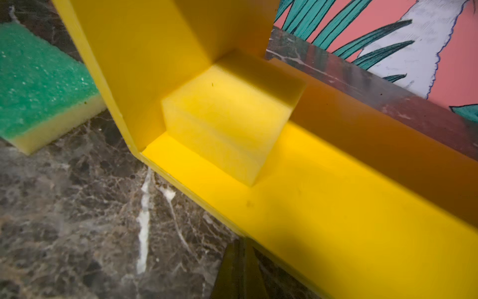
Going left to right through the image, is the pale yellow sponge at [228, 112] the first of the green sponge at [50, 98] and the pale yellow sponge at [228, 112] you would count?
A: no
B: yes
A
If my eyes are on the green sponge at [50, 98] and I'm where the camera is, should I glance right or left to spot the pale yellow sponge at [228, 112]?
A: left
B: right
B
